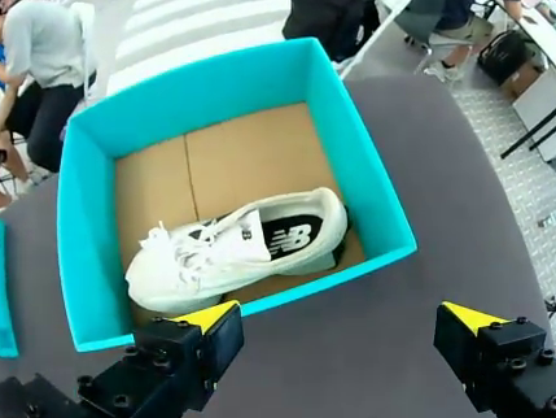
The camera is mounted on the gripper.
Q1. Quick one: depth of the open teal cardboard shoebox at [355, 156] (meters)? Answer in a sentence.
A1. As far as I can tell, the open teal cardboard shoebox at [355, 156] is 0.296 m from the camera.

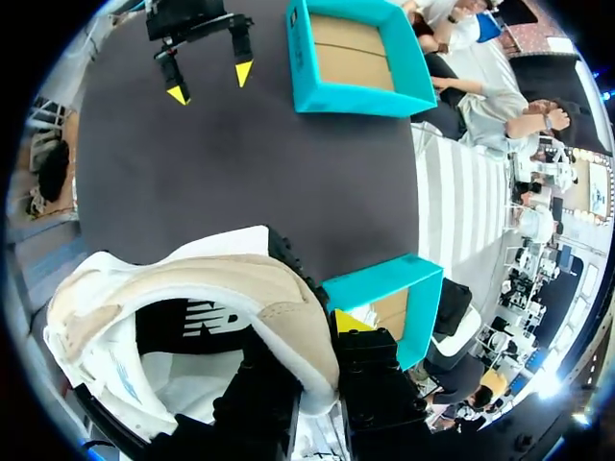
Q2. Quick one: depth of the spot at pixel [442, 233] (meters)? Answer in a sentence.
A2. As far as I can tell, the spot at pixel [442, 233] is 1.749 m from the camera.

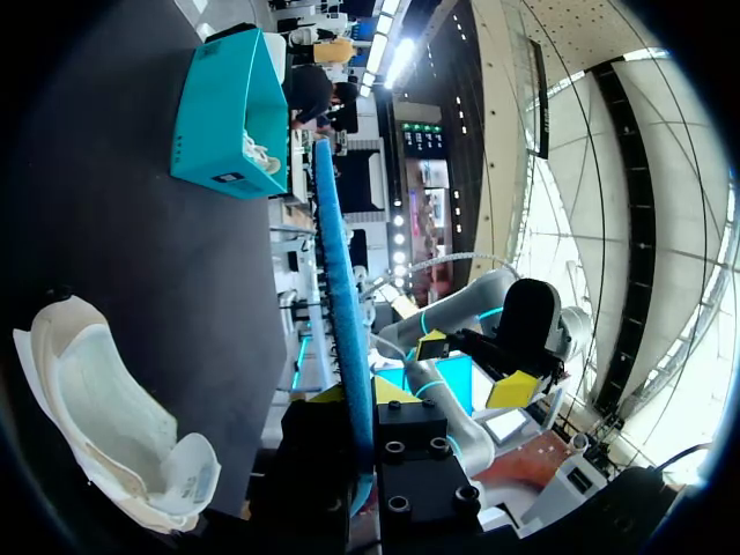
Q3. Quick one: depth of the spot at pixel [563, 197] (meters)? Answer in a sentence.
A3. As far as I can tell, the spot at pixel [563, 197] is 3.775 m from the camera.

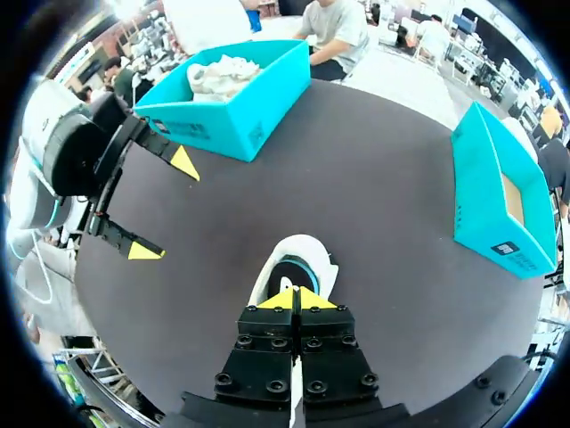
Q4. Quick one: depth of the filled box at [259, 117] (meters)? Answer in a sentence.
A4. As far as I can tell, the filled box at [259, 117] is 0.290 m from the camera.

